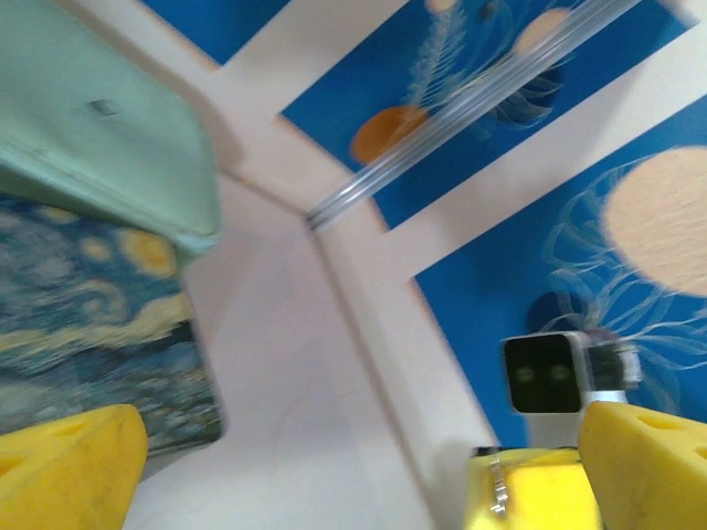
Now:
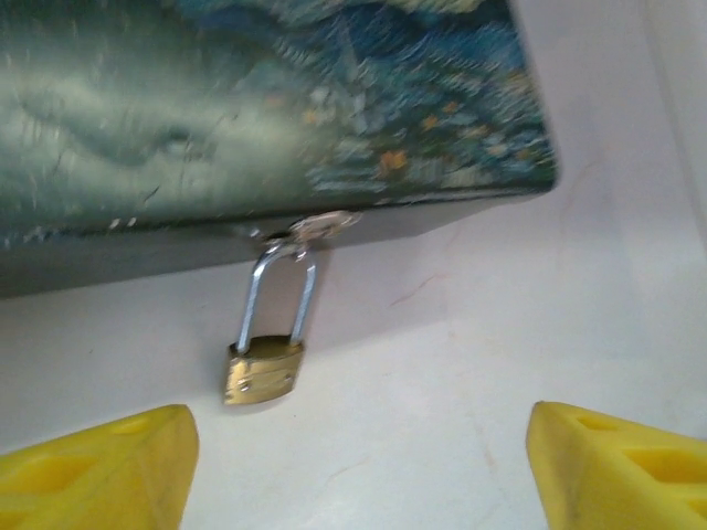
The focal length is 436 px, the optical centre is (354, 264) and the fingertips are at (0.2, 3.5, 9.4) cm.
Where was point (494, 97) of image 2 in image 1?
[175, 388]
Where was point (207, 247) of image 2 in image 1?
out of view
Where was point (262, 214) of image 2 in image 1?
out of view
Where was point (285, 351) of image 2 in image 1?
out of view
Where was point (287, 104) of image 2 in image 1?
[24, 420]
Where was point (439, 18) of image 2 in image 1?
[139, 347]
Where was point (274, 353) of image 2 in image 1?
out of view
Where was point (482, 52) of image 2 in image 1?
[169, 362]
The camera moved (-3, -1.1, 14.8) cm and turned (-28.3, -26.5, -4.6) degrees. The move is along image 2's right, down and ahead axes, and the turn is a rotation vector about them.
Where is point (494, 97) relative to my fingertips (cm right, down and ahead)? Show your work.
In image 1: (175, 388)
Lens distortion: small
With the camera's turn undone = (175, 388) rotated by (28.3, 26.5, 4.6) degrees = (390, 158)
Shift in x = 390 - 494 = -104 px
Pixels from centre = 390 - 354 = 36 px
Depth = (focal length × move right - pixels from centre × move ahead) / shift = (436 × (-3) - 36 × 14.8) / (-104) = (-1308 - 532.8) / (-104) = -1840.8 / (-104) = 17.7 cm
Right of the camera = (x - centre x) × depth / focal length = (494 - 354) × 17.7 / 436 = 5.7 cm
Down from the camera = (y - centre y) × depth / focal length = (97 - 264) × 17.7 / 436 = -6.8 cm
Offset = (right, down, depth) - fingertips = (5.7, -6.8, 17.7) - (0.2, 3.5, 9.4) = (5.5, -10.3, 8.3) cm
Would the fingertips close on that exact spot? no
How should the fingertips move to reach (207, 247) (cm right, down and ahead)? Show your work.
In image 1: out of view, so can't triangulate
Depth ≈ 13.5 cm
Right of the camera = (x - centre x) × depth / focal length = (207 - 354) × 13.5 / 436 = -4.6 cm
Down from the camera = (y - centre y) × depth / focal length = (247 - 264) × 13.5 / 436 = -0.5 cm
Offset = (right, down, depth) - fingertips = (-4.6, -0.5, 13.5) - (0.2, 3.5, 9.4) = (-4.8, -4.0, 4.1) cm
Would the fingertips close on that exact spot? no
